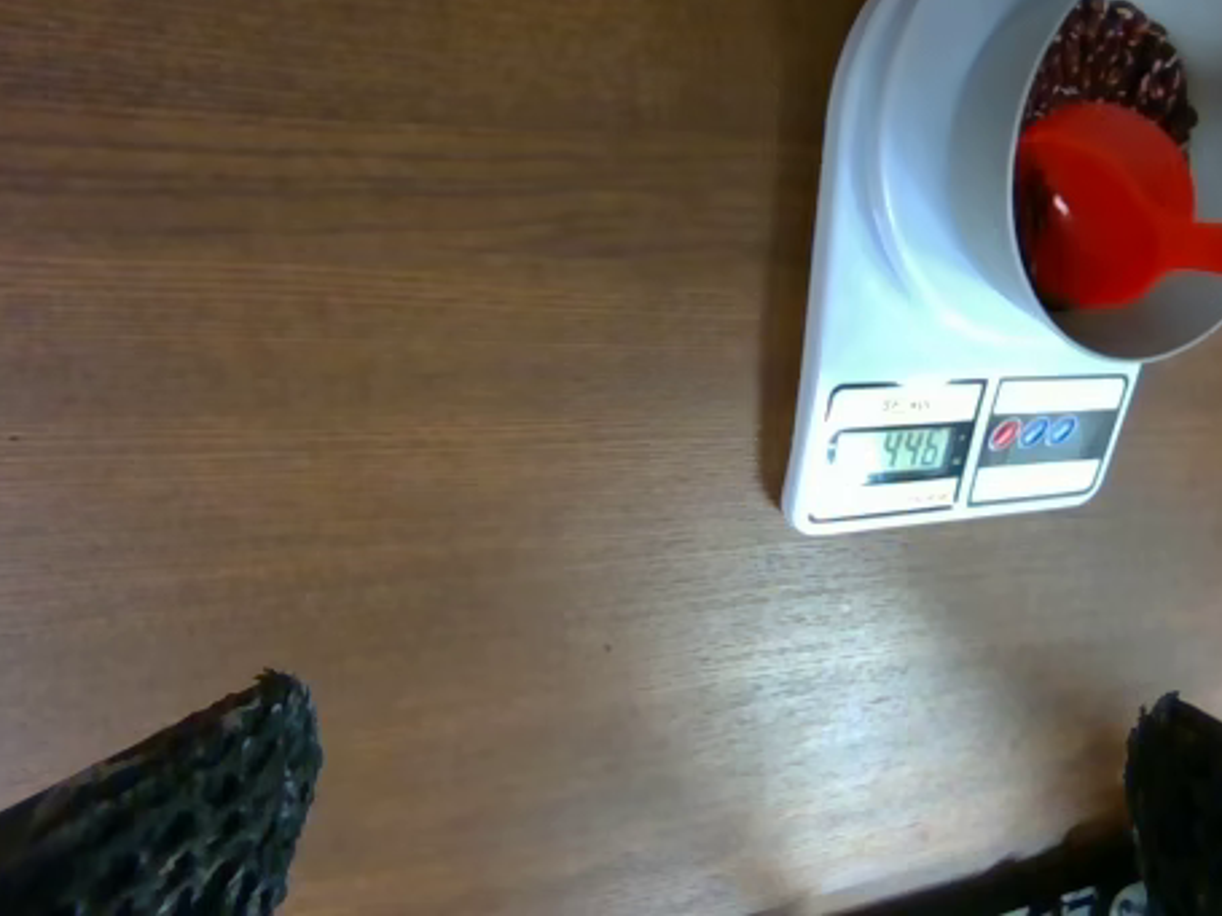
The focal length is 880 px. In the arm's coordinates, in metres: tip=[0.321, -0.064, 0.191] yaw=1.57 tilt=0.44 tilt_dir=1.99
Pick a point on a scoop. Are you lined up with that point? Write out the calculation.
Scoop: pixel (1110, 205)
Where the gripper would land: (482, 370)
Error right in the image ~ 0.158 m
Error up in the image ~ 0.054 m
Image right, in the arm's axes = (cos(yaw), sin(yaw)) = (cos(1.57), sin(1.57)) = (0.001, 1.000)
Image up, in the arm's axes = (-sin(yaw), cos(yaw)) = (-1.000, 0.001)
Move = error right * image right + error up * image up = 0.158 * (0.001, 1.000) + 0.054 * (-1.000, 0.001) = (-0.054, 0.158) m
New position = tip + move = (0.321, -0.064) + (-0.054, 0.158) = (0.267, 0.094) m
Distance to move = sqrt((-0.054)**2 + 0.158**2) = 0.167 m
Lined up (within 0.02 m)? 0.167 >= 0.02, so no
